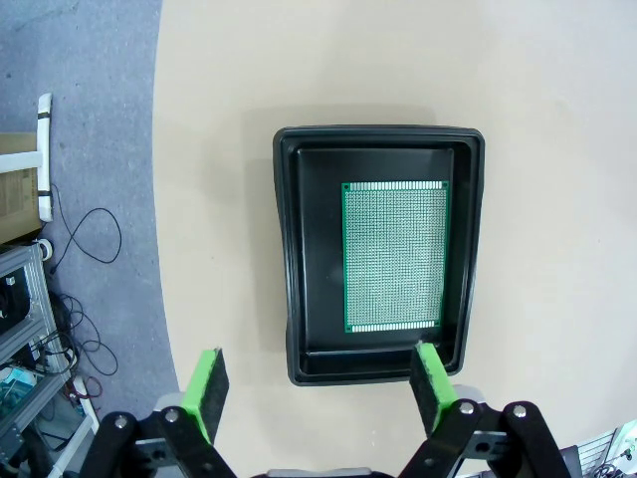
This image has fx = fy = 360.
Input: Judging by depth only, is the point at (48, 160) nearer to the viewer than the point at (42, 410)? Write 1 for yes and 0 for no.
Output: 1
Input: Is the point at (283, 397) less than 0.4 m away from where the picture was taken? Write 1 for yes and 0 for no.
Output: 1
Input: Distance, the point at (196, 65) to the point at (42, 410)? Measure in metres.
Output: 2.195 m.
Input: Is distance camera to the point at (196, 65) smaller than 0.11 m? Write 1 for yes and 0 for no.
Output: 0
